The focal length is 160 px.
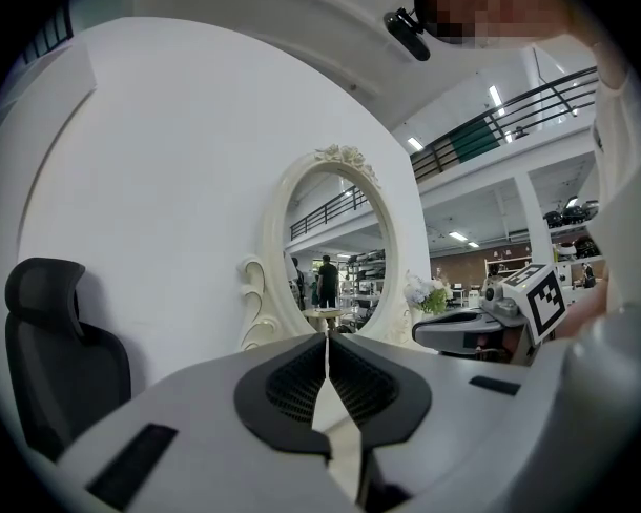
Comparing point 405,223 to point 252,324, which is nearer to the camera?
point 252,324

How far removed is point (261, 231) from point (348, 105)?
3.064ft

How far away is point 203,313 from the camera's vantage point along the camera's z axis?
0.28 m

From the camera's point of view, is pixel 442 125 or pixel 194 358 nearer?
pixel 194 358

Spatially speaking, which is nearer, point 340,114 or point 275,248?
point 275,248

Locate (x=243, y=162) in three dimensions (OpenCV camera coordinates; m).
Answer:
(-0.209, -0.251, 0.364)

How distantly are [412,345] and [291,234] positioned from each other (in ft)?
2.11

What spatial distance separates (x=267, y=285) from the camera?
0.33 meters

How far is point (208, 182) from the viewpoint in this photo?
313mm

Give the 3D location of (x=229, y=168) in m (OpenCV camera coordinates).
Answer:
(-0.234, -0.223, 0.343)

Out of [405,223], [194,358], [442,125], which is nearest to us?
[194,358]

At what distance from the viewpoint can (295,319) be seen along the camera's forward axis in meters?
0.34

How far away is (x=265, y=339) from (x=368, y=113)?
1312 millimetres

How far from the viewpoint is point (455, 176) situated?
6.505ft

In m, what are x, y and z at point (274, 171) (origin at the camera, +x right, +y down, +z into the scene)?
(-0.131, -0.240, 0.408)

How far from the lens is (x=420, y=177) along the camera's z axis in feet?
9.18

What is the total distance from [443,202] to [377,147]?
8.321 feet

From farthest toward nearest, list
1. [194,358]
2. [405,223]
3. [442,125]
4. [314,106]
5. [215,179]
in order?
[442,125] → [405,223] → [314,106] → [215,179] → [194,358]

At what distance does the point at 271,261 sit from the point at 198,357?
26.8cm

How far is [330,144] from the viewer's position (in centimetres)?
53.5

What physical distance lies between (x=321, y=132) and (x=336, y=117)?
20.8 centimetres

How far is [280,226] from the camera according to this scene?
1.163 feet

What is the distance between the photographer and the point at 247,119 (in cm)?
37.9
